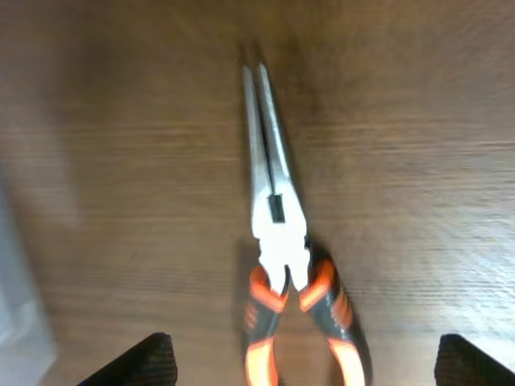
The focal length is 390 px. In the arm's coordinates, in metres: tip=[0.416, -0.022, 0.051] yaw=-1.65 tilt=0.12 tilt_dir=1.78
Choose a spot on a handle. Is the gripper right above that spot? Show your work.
Handle: at (326, 304)
Going straight down, the gripper lands at: (321, 229)
Offset right in the picture ≈ 0.004 m
Offset up in the picture ≈ -0.024 m
Picture right, in the arm's axes = (cos(yaw), sin(yaw)) = (cos(-1.65), sin(-1.65)) = (-0.079, -0.997)
Picture up, in the arm's axes = (-sin(yaw), cos(yaw)) = (0.997, -0.079)
Move = offset right * picture right + offset up * picture up = 0.004 * (-0.079, -0.997) + (-0.024) * (0.997, -0.079) = (-0.024, -0.002) m
New position = tip + move = (0.416, -0.022) + (-0.024, -0.002) = (0.392, -0.024) m
Length of the move = sqrt((-0.024)^2 + (-0.002)^2) = 0.024 m
Lined up (within 0.02 m)? 0.024 >= 0.02, so no
